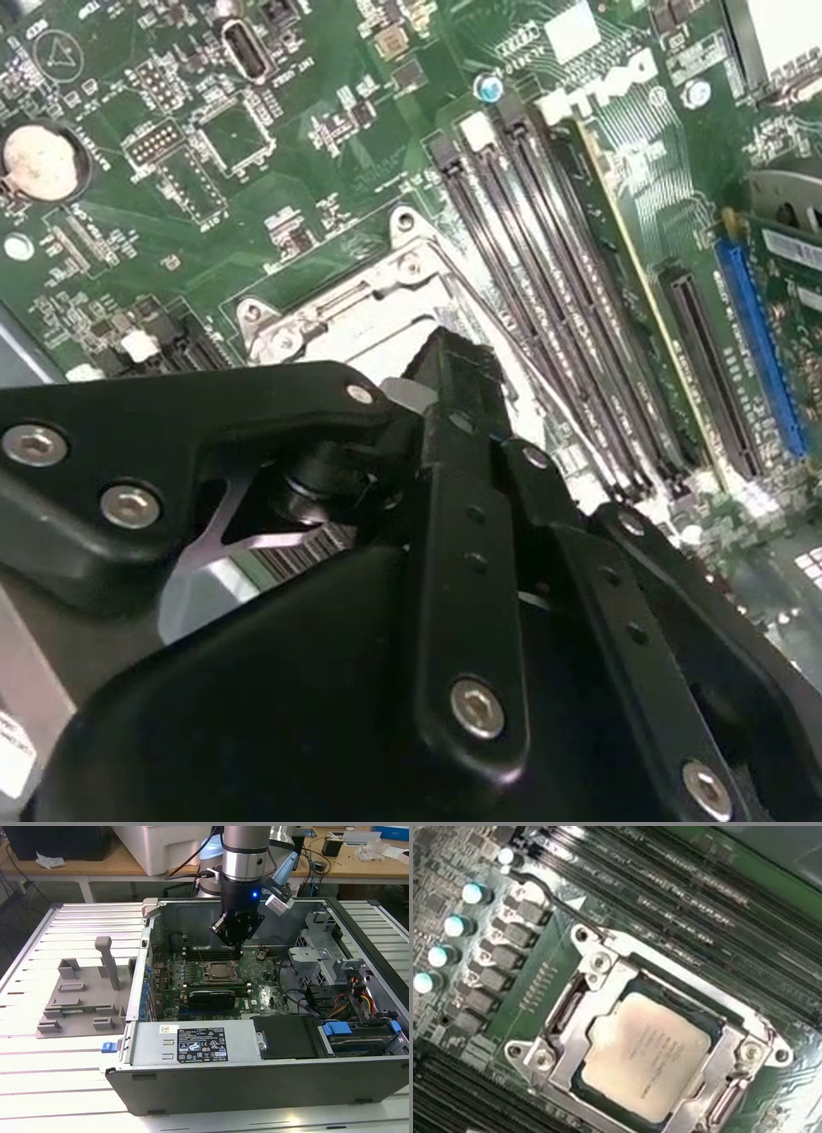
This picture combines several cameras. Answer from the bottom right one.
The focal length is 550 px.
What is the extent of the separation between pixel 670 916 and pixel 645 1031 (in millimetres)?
47

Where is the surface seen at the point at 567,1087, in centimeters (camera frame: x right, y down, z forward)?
(-2.0, 4.4, 22.2)

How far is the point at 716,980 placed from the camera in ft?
0.716

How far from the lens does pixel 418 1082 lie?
23.1 centimetres

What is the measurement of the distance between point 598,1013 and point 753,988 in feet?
0.207

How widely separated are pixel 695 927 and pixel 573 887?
5.2cm

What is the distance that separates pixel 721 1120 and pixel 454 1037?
116 mm

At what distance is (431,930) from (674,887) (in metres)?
0.101

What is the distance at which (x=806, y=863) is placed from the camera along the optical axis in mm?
191

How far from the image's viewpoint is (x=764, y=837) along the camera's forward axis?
0.625ft

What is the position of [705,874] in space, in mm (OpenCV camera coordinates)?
(35, -41, 215)

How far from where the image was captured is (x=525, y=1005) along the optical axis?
22.9 cm

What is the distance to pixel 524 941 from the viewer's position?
220 mm

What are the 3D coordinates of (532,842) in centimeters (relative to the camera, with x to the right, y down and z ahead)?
(-3.3, -5.3, 21.4)

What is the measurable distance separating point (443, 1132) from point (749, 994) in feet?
0.463

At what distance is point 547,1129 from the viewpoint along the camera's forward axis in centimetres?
22.9

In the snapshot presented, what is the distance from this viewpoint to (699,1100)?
0.218 m

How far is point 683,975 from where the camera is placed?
0.219 m
